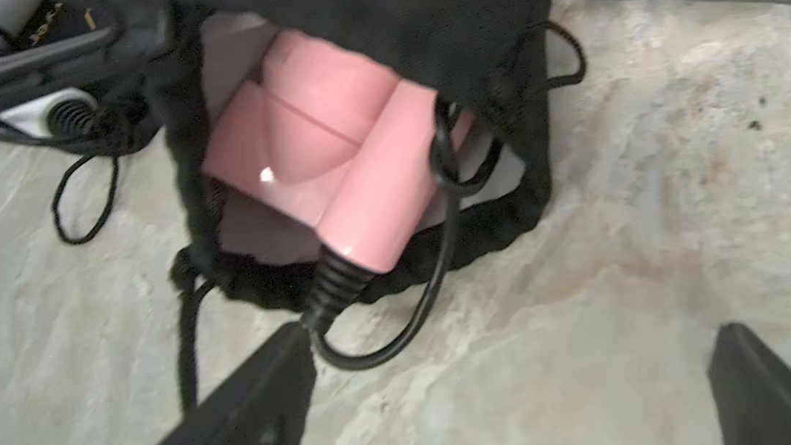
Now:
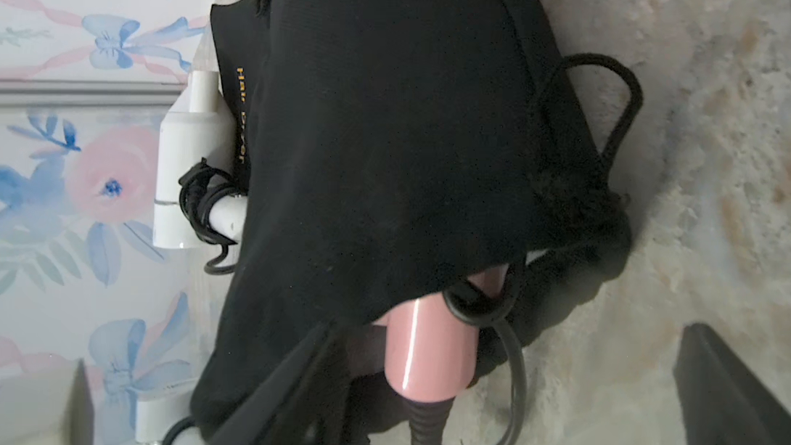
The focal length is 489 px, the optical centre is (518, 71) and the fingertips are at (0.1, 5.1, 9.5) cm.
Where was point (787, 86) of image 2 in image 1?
[723, 117]
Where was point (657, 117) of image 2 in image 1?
[629, 116]
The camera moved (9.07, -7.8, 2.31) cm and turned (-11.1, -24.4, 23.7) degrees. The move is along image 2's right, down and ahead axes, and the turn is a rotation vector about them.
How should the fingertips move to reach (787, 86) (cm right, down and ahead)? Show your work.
In image 1: (723, 117)
Lens distortion: small
With the camera's turn undone = (723, 117) rotated by (11.1, 24.4, -23.7) degrees = (1026, -152)
Disparity in x = 1026 − 787 = 239 px
Pixels from centre = 1026 − 518 = 508 px
Depth = (focal length × move right − pixels from centre × move ahead) / disparity = (489 × 9.07 − 508 × 2.31) / 239 = (4435.23 − 1173.48) / 239 = 3261.75 / 239 = 13.6 cm
Right of the camera = (x − centre x) × depth / focal length = (787 − 518) × 13.6 / 489 = 7.5 cm
Down from the camera = (y − centre y) × depth / focal length = (86 − 71) × 13.6 / 489 = 0.4 cm
Offset = (right, down, depth) − fingertips = (7.5, 0.4, 13.6) − (0.1, 5.1, 9.5) = (7.4, -4.7, 4.1) cm
Between the fingers? no
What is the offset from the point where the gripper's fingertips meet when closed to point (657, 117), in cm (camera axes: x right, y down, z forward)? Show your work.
In image 1: (629, 116)
Lens distortion: small
With the camera's turn undone = (629, 116) rotated by (11.1, 24.4, -23.7) degrees = (876, -89)
Disparity in x = 876 − 657 = 219 px
Pixels from centre = 876 − 518 = 358 px
Depth = (focal length × move right − pixels from centre × move ahead) / disparity = (489 × 9.07 − 358 × 2.31) / 219 = (4435.23 − 826.98) / 219 = 3608.25 / 219 = 16.5 cm
Right of the camera = (x − centre x) × depth / focal length = (657 − 518) × 16.5 / 489 = 4.7 cm
Down from the camera = (y − centre y) × depth / focal length = (117 − 71) × 16.5 / 489 = 1.6 cm
Offset = (right, down, depth) − fingertips = (4.7, 1.6, 16.5) − (0.1, 5.1, 9.5) = (4.6, -3.5, 7.0) cm
Between the fingers? no
